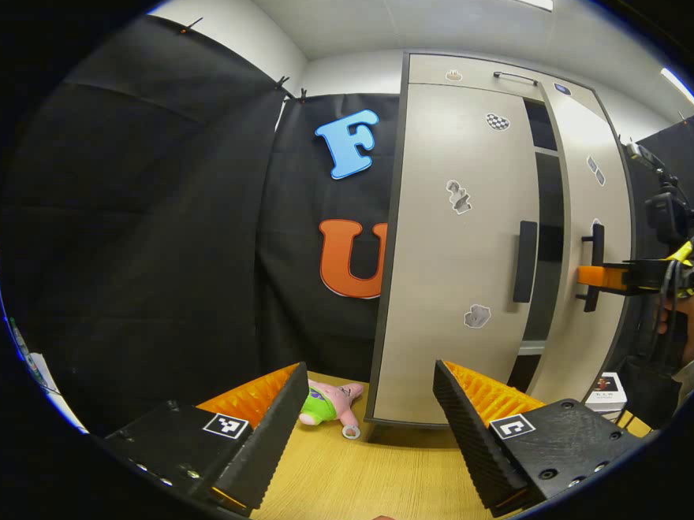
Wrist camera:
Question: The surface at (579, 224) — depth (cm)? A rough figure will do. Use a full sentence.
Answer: Looking through the camera, the surface at (579, 224) is about 32cm away.

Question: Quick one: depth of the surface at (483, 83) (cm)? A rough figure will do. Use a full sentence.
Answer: In this image, the depth of the surface at (483, 83) is roughly 34cm.

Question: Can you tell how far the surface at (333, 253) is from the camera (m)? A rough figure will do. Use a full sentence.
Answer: In camera coordinates, the surface at (333, 253) has a depth of 0.90m.

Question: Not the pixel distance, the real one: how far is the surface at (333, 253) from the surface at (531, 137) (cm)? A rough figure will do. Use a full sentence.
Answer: The surface at (531, 137) lies at a distance from the surface at (333, 253) of about 74cm.

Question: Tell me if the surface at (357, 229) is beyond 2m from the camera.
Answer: No.

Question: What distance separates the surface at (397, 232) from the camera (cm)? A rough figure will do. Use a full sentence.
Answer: The distance between the lens and the surface at (397, 232) is 40cm.

